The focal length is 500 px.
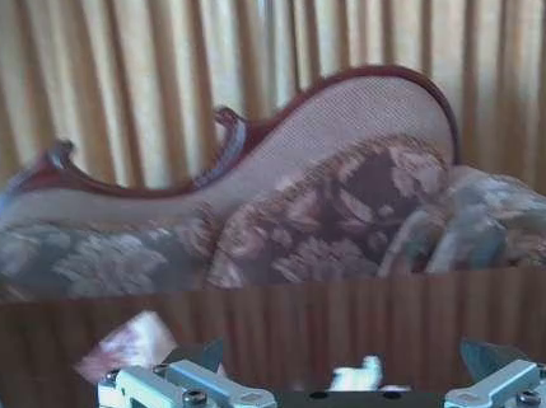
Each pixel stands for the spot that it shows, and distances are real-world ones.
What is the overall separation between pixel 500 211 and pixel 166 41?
161.2cm

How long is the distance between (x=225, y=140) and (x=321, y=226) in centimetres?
50.5

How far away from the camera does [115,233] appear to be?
1.61 metres

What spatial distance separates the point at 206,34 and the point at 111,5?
1.320ft

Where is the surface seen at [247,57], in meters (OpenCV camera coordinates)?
(-0.103, -0.628, 2.202)

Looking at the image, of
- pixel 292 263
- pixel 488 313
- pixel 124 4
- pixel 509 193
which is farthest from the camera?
pixel 124 4

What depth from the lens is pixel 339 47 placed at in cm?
223.6

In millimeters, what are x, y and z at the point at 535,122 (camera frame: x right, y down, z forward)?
(1217, -380, 2227)

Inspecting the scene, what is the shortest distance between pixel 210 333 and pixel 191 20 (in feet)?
6.31

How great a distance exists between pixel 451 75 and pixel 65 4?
1.67m

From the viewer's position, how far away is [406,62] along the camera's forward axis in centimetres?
222.1

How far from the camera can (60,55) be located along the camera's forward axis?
2.23 metres

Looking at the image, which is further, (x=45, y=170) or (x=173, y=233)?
(x=45, y=170)

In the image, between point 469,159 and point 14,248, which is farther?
point 469,159

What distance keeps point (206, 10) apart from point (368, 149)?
1.09 meters

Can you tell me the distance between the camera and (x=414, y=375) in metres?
0.40

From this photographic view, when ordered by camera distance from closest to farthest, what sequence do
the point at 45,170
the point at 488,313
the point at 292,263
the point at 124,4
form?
the point at 488,313
the point at 292,263
the point at 45,170
the point at 124,4

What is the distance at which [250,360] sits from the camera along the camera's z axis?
0.45 meters

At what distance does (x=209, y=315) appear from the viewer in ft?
1.78

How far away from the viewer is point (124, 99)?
2267 mm

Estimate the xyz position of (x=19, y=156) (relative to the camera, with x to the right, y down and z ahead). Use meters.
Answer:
(-1.133, -0.208, 2.361)

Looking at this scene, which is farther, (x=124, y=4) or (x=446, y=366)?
(x=124, y=4)

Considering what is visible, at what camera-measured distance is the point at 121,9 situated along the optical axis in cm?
218.0
